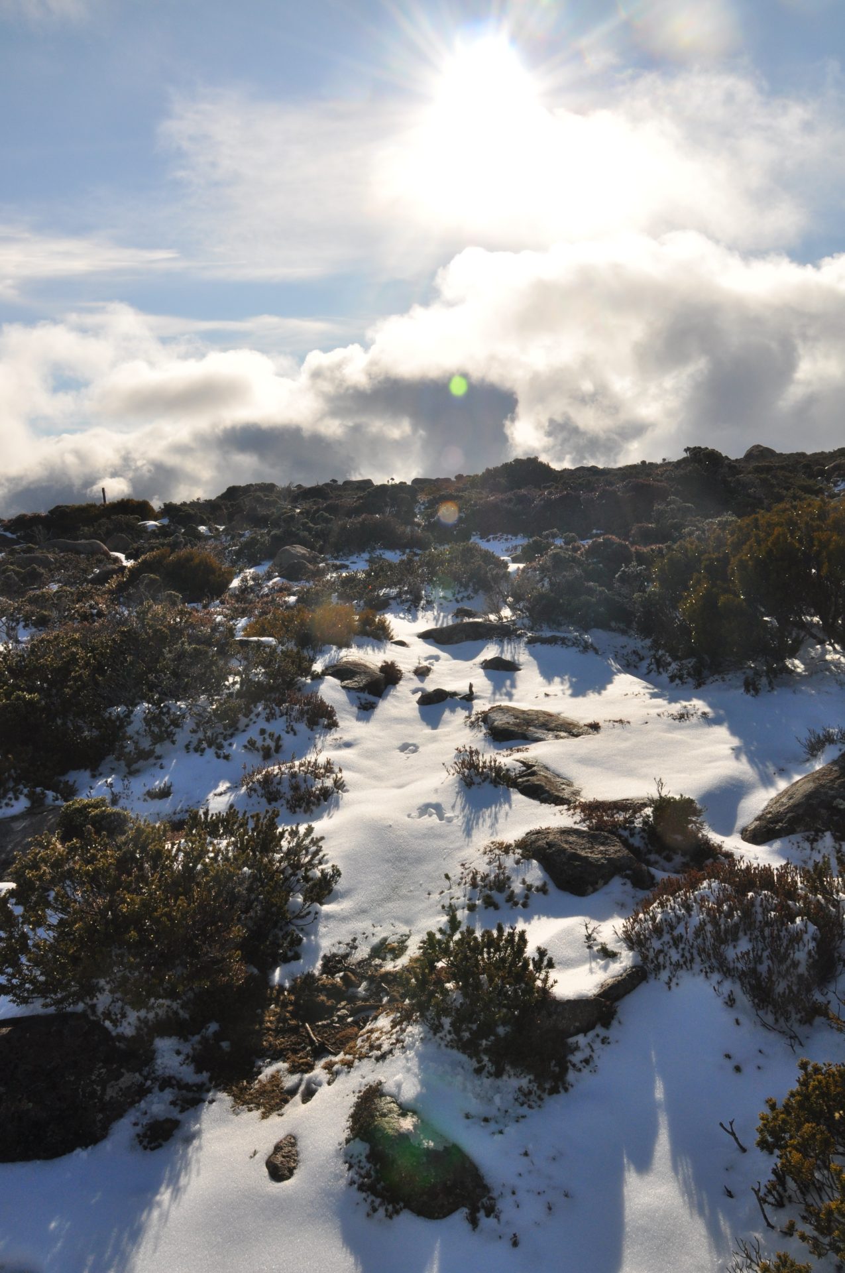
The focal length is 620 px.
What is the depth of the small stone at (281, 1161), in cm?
412.5
